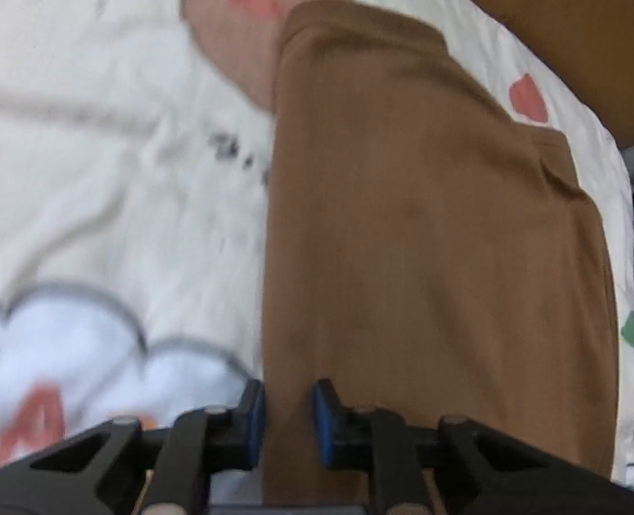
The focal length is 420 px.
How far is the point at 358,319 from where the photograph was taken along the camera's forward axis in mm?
180

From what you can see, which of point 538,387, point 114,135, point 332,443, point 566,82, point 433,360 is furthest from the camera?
point 566,82

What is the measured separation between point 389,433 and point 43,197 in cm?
14.8

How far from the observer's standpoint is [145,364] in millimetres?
138

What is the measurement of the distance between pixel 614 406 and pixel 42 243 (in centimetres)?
37.2

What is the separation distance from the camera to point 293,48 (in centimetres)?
20.4

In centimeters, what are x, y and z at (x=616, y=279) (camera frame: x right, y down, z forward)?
(30.4, 1.6, 33.8)

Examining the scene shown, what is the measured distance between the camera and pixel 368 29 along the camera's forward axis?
221 mm

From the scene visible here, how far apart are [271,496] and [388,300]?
10.1cm

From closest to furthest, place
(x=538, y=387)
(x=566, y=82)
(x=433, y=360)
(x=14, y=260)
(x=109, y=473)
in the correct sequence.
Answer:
1. (x=109, y=473)
2. (x=14, y=260)
3. (x=433, y=360)
4. (x=538, y=387)
5. (x=566, y=82)

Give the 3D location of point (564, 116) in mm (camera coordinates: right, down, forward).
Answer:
(278, -161, 384)

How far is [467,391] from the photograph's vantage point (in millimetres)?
197

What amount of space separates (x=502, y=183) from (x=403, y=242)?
0.348 ft

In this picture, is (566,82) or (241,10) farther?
(566,82)

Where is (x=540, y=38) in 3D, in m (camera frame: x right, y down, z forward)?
(0.267, -0.264, 0.388)

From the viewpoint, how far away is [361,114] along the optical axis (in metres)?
0.21

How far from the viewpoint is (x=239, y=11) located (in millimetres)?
210

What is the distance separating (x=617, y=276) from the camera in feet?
1.12

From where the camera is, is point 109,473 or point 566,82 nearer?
point 109,473

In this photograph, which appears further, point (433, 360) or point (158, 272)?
point (433, 360)

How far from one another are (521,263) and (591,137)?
0.29m

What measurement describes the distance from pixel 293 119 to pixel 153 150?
68 millimetres

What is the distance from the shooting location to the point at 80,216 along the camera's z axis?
0.14m
